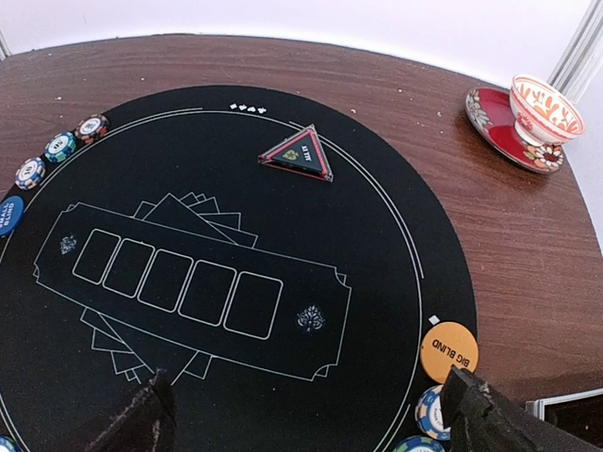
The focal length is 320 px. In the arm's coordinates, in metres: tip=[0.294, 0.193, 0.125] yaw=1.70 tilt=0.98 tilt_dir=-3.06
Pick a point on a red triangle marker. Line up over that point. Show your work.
Red triangle marker: at (298, 155)
Going straight down, the gripper lands at: (300, 400)
Gap right in the picture ≈ -0.003 m
Gap up in the picture ≈ 0.205 m
Picture right, in the arm's axes = (cos(yaw), sin(yaw)) = (cos(1.70), sin(1.70)) = (-0.129, 0.992)
Picture up, in the arm's axes = (-sin(yaw), cos(yaw)) = (-0.992, -0.129)
Move = gap right · picture right + gap up · picture up = -0.003 · (-0.129, 0.992) + 0.205 · (-0.992, -0.129) = (-0.203, -0.029) m
Target = tip + move = (0.294, 0.193) + (-0.203, -0.029) = (0.091, 0.164) m
Distance to move = √((-0.203)² + (-0.029)²) = 0.205 m
Lined up before moving (within 0.02 m)? 0.205 ≥ 0.02, so no
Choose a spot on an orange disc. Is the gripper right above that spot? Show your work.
Orange disc: at (448, 351)
Going straight down, the gripper lands at: (300, 400)
Gap right in the picture ≈ 0.110 m
Gap up in the picture ≈ 0.028 m
Picture right, in the arm's axes = (cos(yaw), sin(yaw)) = (cos(1.70), sin(1.70)) = (-0.129, 0.992)
Picture up, in the arm's axes = (-sin(yaw), cos(yaw)) = (-0.992, -0.129)
Move = gap right · picture right + gap up · picture up = 0.110 · (-0.129, 0.992) + 0.028 · (-0.992, -0.129) = (-0.042, 0.106) m
Target = tip + move = (0.294, 0.193) + (-0.042, 0.106) = (0.252, 0.299) m
Distance to move = √((-0.042)² + 0.106²) = 0.114 m
Lined up (within 0.02 m)? 0.114 ≥ 0.02, so no
